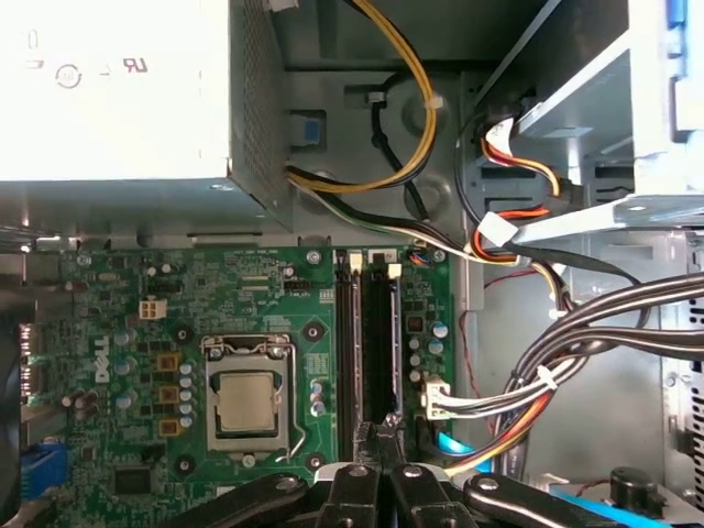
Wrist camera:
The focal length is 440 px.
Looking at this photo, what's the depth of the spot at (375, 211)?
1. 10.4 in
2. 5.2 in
1.
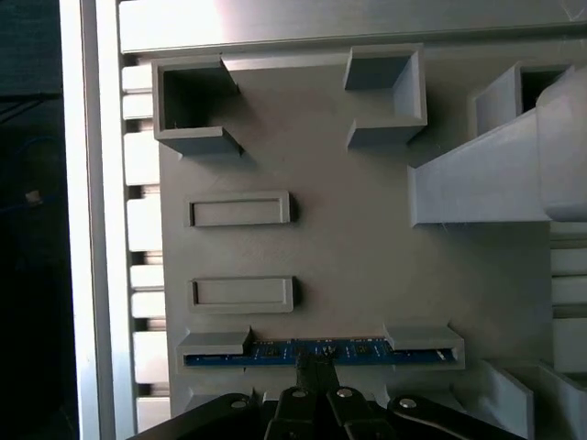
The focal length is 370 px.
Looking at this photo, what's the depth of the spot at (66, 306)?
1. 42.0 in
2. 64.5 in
1.
